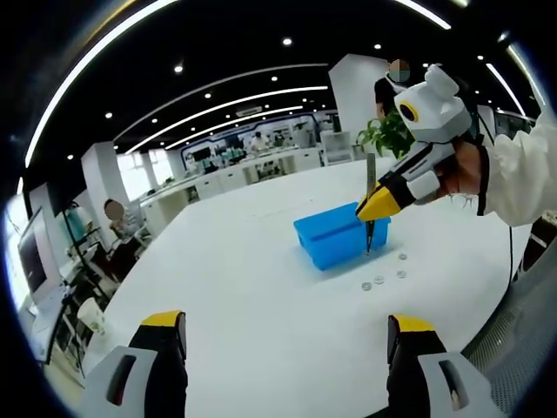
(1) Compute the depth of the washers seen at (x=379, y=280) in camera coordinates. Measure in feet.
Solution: Around 0.8 ft.
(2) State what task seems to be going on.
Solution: Someone seems to be using a hand-held gripper to handle small round pieces near a box.
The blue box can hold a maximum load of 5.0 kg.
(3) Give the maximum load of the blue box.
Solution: 5.0 kg
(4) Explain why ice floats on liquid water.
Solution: Ice floats because it is less dense than liquid water.
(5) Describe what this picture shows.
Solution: A wide-angle view of a white table in a large indoor workspace, with a blue plastic box, a few small round metallic pieces, and a person holding a white, yellow and black gripper device.
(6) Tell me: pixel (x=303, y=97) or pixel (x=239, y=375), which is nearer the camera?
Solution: Pixel (x=239, y=375), it seems.
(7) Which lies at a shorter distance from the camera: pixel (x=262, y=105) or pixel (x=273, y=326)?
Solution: I'd say pixel (x=273, y=326).
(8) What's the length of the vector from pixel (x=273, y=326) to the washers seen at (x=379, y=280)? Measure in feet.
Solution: Estimated: 0.6 ft.
